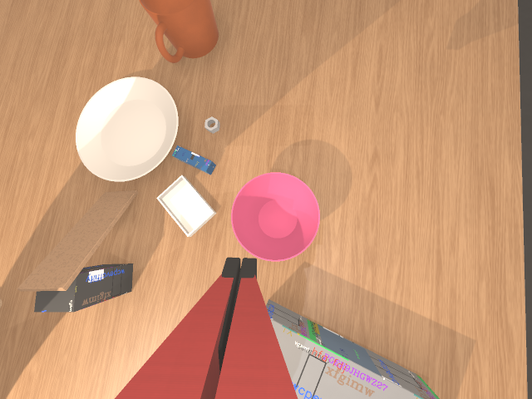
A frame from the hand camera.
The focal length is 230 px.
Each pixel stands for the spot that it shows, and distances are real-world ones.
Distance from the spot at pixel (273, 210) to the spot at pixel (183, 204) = 130 mm
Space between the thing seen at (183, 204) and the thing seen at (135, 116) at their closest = 31 mm
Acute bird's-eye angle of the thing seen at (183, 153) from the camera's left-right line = 26 deg
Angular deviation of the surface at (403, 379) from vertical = 0 deg
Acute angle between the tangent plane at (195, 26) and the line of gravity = 5 deg
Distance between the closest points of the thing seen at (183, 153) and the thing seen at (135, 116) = 6 mm
